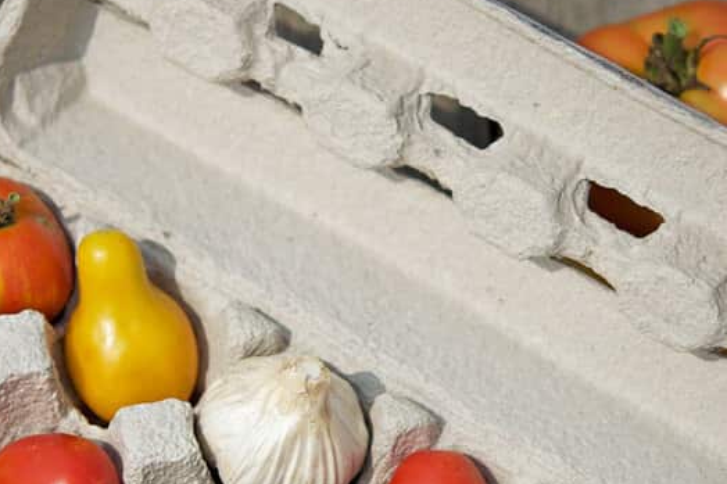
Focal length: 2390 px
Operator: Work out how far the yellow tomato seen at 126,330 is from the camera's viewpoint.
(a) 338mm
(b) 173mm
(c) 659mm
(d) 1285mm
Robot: c
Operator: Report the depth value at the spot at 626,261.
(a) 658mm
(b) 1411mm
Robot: a
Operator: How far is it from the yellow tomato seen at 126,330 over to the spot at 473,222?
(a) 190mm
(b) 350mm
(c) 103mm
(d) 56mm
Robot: c
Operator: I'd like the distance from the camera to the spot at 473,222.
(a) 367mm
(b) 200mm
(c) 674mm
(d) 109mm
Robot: c
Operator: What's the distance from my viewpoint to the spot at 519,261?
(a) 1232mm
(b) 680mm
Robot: b
